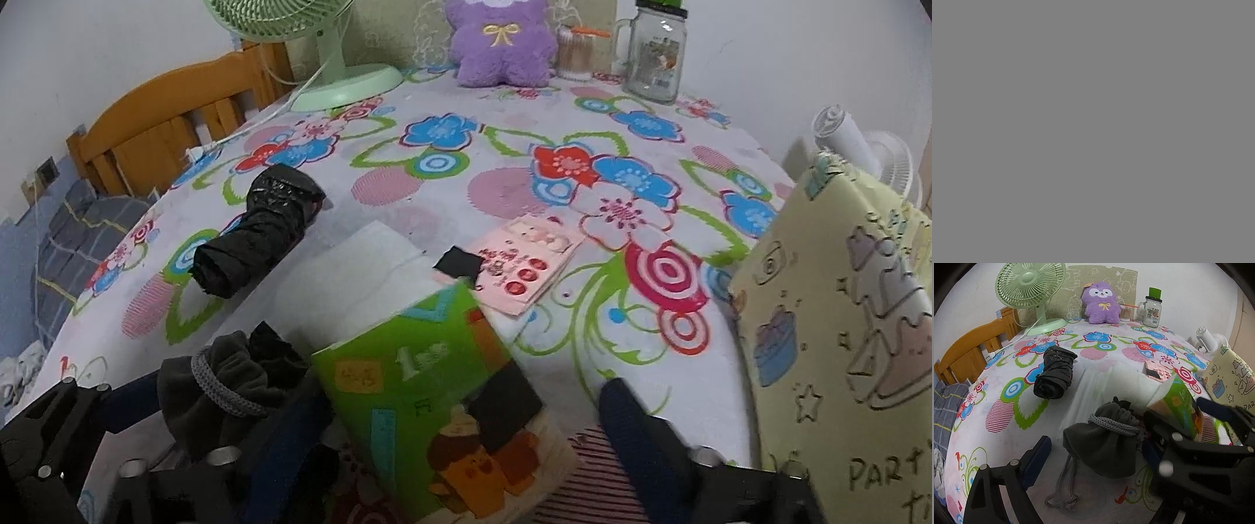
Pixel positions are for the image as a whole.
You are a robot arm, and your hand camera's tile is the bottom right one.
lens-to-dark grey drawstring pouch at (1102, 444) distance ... 3.1 inches
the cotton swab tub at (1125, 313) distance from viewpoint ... 16.1 inches
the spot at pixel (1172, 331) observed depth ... 16.7 inches
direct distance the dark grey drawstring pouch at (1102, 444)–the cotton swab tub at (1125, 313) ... 21.0 inches
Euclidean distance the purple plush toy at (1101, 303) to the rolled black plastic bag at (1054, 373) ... 15.3 inches
